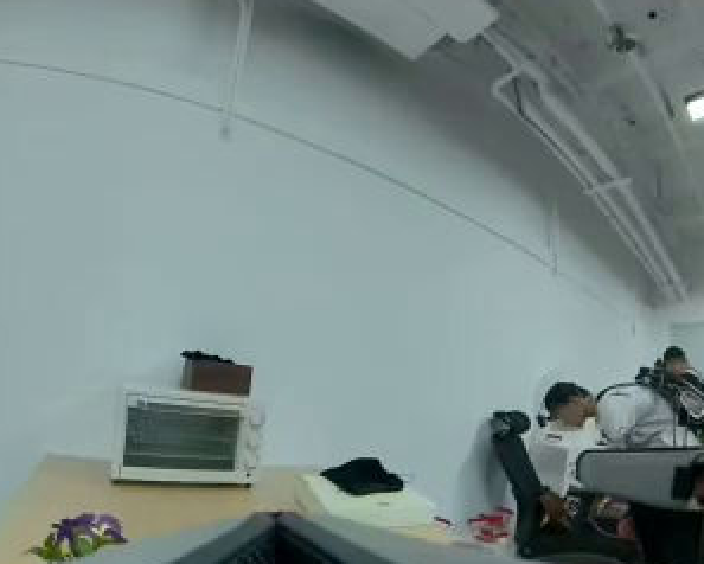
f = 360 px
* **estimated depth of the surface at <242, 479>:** 874 mm
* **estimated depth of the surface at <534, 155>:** 2946 mm
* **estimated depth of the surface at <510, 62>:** 1834 mm
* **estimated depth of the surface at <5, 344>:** 748 mm
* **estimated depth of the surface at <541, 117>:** 2166 mm
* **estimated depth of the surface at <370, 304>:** 1603 mm
